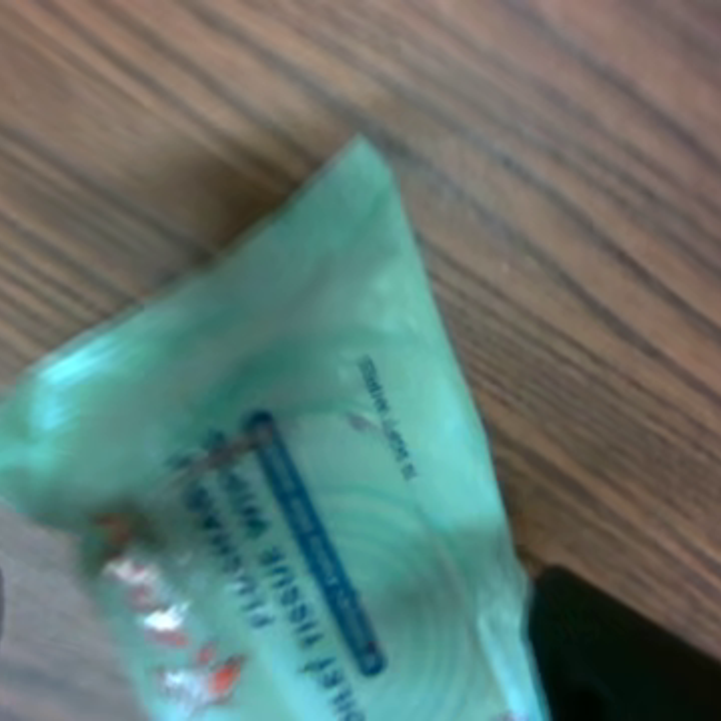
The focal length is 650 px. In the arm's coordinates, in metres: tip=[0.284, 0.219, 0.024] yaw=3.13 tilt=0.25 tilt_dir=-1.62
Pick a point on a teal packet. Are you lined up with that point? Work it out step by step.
Teal packet: at (243, 437)
Spot straight below the gripper: (265, 515)
Error right in the image ≈ -0.004 m
Error up in the image ≈ 0.015 m
Image right, in the arm's axes = (cos(yaw), sin(yaw)) = (cos(3.13), sin(3.13)) = (-1.000, 0.012)
Image up, in the arm's axes = (-sin(yaw), cos(yaw)) = (-0.012, -1.000)
Move = error right * image right + error up * image up = -0.004 * (-1.000, 0.012) + 0.015 * (-0.012, -1.000) = (0.004, -0.015) m
Target = tip + move = (0.284, 0.219) + (0.004, -0.015) = (0.288, 0.204) m
Distance to move = sqrt(0.004^2 + (-0.015)^2) = 0.016 m
Lined up (within 0.02 m)? 0.016 < 0.02, so yes
